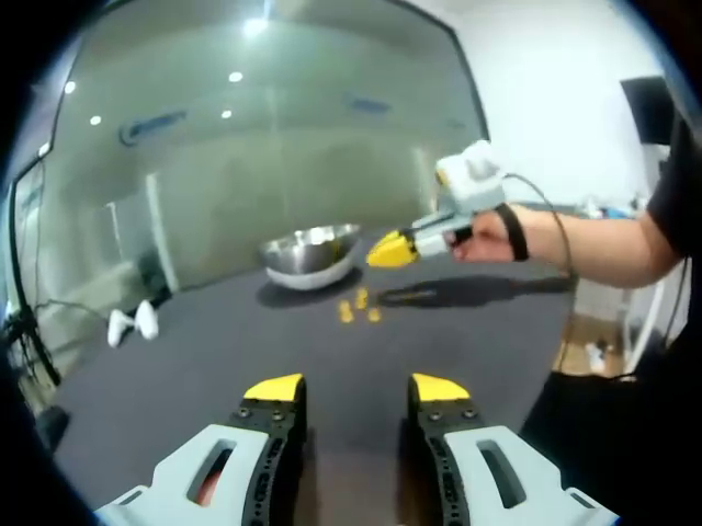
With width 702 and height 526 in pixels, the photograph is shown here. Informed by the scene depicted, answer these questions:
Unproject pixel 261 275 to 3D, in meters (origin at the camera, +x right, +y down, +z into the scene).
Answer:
(-0.241, 0.026, 0.548)

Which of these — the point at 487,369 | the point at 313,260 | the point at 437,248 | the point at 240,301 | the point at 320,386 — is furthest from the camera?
the point at 240,301

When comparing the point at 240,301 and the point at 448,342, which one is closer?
the point at 448,342

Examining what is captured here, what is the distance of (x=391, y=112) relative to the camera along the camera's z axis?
814 millimetres

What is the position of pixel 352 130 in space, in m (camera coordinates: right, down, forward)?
(-0.019, -0.490, 0.749)

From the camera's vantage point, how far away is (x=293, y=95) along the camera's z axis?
0.609m

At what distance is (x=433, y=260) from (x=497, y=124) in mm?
1367

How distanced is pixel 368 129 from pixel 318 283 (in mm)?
697

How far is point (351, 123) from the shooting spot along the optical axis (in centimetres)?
74.0

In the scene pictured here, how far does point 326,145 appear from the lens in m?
0.713

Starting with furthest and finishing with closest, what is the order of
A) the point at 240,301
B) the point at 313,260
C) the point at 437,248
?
the point at 240,301
the point at 313,260
the point at 437,248

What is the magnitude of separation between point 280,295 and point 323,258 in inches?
5.27

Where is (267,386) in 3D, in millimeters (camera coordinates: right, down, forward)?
(-43, 57, 92)

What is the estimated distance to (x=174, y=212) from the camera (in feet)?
1.659

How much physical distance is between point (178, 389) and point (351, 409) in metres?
0.194

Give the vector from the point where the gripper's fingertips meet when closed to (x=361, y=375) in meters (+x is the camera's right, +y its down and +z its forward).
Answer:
(0.006, 0.045, 0.062)

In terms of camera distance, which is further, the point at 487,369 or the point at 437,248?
the point at 437,248

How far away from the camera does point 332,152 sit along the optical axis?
2.399ft

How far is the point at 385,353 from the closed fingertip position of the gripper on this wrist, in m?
0.096

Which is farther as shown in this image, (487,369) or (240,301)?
(240,301)

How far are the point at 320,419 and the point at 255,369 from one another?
101mm

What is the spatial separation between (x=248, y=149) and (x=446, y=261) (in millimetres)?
629

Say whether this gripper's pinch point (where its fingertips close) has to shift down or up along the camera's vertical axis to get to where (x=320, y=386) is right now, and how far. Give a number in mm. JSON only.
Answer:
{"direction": "down", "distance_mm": 53}

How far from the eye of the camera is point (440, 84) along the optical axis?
93.0 cm

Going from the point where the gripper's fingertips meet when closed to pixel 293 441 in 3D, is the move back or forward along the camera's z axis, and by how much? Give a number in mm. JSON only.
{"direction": "back", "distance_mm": 60}

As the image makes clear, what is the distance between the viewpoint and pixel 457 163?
0.225 meters

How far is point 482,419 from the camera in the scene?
0.063 m
